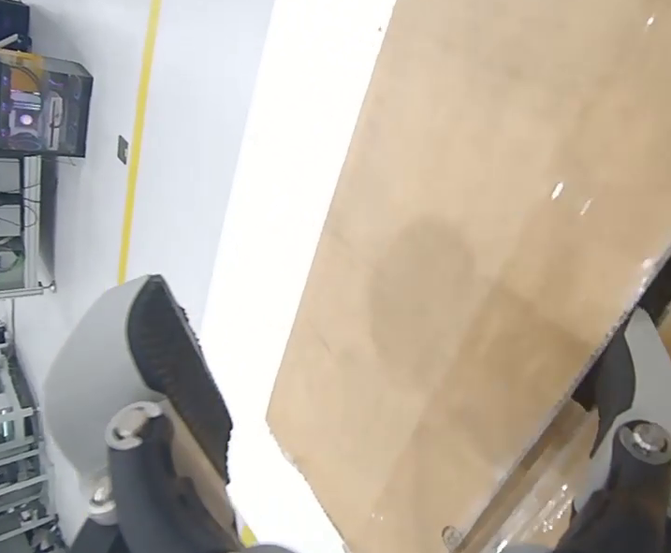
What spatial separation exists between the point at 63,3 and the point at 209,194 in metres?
1.908

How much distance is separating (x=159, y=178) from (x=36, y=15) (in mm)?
2051

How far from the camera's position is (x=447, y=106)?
143 mm

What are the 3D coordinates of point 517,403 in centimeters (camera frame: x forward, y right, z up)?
(12.7, 5.4, -3.8)

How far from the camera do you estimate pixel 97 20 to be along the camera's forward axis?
236.9 centimetres

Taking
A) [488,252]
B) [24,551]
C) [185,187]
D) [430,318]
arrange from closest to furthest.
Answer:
[488,252] → [430,318] → [185,187] → [24,551]

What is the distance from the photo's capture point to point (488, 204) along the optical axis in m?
0.134

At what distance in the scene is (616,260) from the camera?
3.56 inches

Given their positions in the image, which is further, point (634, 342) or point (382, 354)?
point (382, 354)

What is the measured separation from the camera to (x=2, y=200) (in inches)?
114.68

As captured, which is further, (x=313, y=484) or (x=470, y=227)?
(x=313, y=484)

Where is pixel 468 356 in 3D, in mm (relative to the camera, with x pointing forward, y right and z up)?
(141, 43, -26)

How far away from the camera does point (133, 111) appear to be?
215.7 centimetres

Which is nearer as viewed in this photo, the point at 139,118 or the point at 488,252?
the point at 488,252

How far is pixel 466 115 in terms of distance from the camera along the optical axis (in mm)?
138

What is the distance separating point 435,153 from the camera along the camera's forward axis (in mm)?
148

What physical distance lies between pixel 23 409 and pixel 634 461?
507.5 centimetres

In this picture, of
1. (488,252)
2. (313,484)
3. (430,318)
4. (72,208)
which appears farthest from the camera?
(72,208)

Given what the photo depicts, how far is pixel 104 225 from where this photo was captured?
100.25 inches

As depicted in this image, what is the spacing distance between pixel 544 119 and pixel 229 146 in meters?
1.635

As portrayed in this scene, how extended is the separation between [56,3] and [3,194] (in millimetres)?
1170

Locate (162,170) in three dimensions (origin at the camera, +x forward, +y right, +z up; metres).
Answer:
(2.014, -0.729, 0.448)

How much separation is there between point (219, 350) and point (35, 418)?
4625 mm
